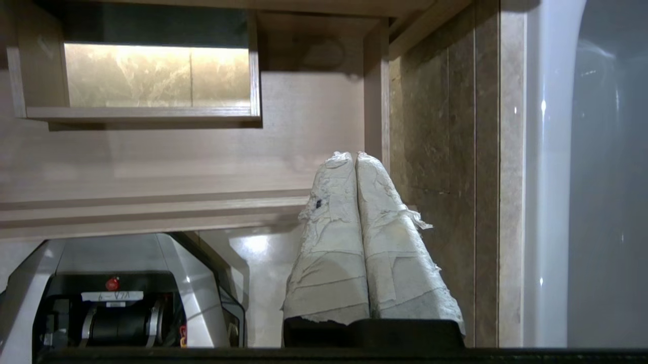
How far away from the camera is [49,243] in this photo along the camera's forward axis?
697 millimetres

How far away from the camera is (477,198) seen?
1.945ft

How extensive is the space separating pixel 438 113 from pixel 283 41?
1.248ft

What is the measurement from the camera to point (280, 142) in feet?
2.514

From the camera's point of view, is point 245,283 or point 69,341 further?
point 245,283

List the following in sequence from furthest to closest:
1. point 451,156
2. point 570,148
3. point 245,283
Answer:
point 245,283
point 451,156
point 570,148

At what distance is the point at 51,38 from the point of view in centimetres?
63.1

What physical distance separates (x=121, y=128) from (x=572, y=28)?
85.0 centimetres

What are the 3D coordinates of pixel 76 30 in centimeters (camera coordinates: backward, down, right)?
(-67.7, -31.7, -51.7)

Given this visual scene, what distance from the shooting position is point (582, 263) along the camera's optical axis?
21.86 inches

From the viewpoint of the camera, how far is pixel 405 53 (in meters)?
0.810

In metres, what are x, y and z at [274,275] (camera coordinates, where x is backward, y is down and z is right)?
(-1.037, 0.289, -0.162)

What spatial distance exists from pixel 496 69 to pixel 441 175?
0.789 ft

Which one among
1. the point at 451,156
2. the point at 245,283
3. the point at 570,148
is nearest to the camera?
the point at 570,148

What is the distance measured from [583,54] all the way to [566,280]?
14.65 inches

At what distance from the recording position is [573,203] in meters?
0.541

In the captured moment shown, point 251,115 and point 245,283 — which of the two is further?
point 245,283

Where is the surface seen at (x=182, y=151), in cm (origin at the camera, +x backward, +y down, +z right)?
(-72.2, -6.9, -31.6)

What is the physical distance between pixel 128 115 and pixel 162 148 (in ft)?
0.431

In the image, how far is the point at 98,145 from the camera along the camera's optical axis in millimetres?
686

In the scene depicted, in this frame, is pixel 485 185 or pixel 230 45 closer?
pixel 485 185

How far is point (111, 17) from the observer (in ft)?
2.261

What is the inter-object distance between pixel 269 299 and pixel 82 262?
524 mm
